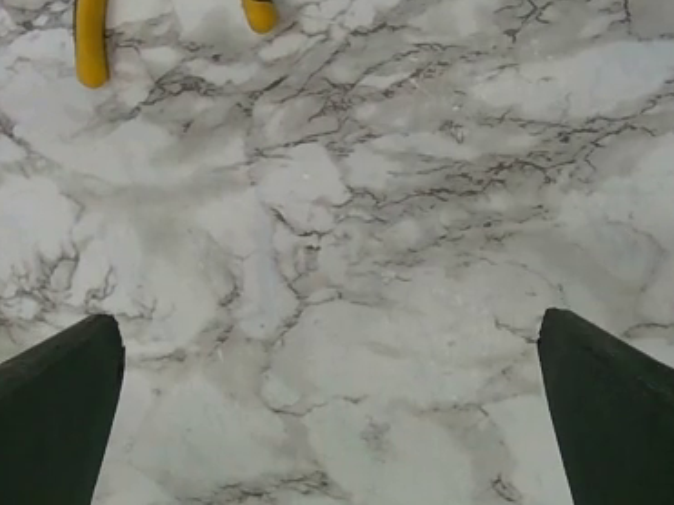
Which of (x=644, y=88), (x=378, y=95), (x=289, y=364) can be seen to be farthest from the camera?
(x=289, y=364)

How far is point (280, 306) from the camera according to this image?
0.337 meters

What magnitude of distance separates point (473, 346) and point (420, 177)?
7.4cm

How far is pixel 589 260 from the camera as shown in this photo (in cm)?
26.9

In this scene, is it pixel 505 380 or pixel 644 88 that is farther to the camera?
pixel 505 380

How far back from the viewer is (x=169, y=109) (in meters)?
0.342

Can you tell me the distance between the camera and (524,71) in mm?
265

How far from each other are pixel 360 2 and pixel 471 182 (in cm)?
8.6

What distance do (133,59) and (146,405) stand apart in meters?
0.182

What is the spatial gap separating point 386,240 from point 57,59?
201 millimetres

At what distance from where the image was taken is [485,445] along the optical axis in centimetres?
30.4

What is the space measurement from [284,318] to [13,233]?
18.0 centimetres

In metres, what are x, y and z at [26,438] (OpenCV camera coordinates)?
(-0.045, 0.027, 0.106)

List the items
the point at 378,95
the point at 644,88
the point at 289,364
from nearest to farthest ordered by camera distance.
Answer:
1. the point at 644,88
2. the point at 378,95
3. the point at 289,364

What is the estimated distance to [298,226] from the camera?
1.060 ft

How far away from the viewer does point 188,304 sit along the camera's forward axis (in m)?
0.362

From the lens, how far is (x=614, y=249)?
264 millimetres

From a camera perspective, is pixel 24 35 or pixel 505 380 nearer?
pixel 505 380

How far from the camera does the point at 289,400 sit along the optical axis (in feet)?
1.134

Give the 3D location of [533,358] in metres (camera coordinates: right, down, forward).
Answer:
(0.079, 0.043, 0.287)

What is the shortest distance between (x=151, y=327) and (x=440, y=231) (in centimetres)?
16.9

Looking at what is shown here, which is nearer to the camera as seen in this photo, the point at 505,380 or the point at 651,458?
the point at 651,458

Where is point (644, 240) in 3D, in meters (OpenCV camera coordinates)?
(0.113, -0.004, 0.258)
